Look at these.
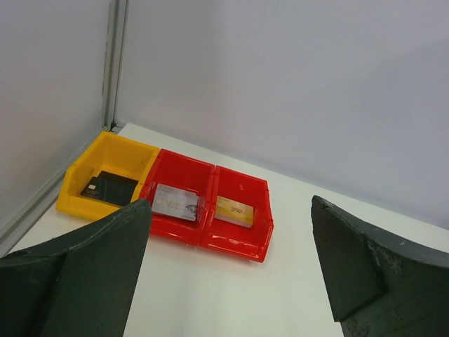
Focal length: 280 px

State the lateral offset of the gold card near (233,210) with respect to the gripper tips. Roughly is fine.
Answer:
1 cm right
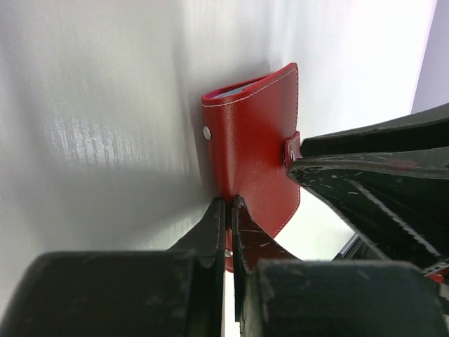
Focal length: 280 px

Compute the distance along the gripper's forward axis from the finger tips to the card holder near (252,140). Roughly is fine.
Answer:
2 cm
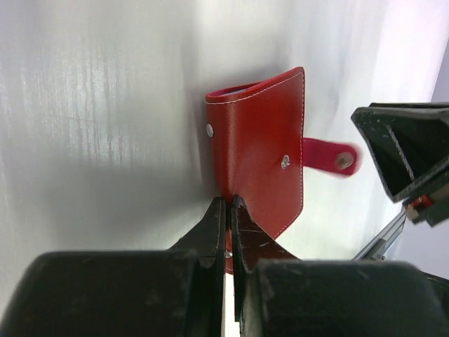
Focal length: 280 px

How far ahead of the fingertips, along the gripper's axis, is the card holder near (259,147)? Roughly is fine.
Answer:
2 cm
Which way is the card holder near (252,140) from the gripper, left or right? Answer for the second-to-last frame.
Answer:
Right
